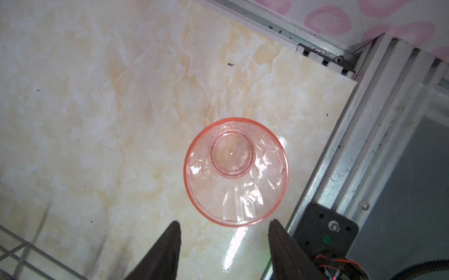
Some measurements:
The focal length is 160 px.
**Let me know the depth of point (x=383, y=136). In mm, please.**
208 mm.

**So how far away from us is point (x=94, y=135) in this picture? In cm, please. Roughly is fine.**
22 cm.

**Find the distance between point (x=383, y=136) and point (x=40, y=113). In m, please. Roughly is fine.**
0.46 m.

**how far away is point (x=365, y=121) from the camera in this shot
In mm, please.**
207 mm.

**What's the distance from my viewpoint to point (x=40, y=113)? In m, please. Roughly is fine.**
0.21 m.

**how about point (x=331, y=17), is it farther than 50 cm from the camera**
No.

